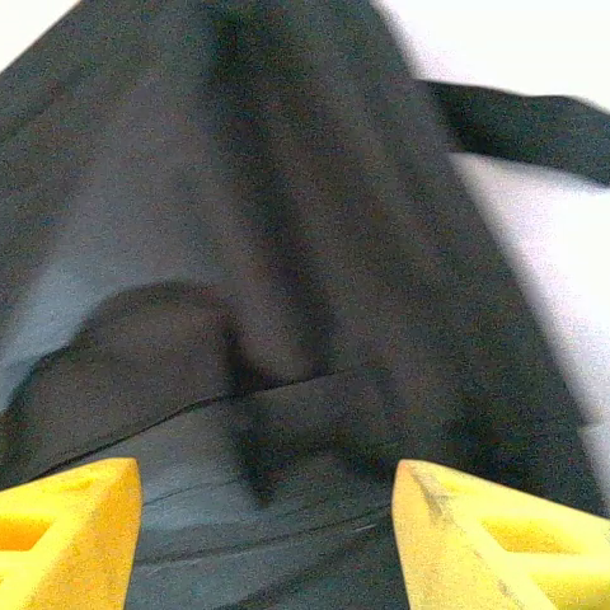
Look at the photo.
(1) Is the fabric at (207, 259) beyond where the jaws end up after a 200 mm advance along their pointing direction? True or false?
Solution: false
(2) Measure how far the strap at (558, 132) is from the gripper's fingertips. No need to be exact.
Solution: 7 in
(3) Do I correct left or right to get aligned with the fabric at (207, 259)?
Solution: left
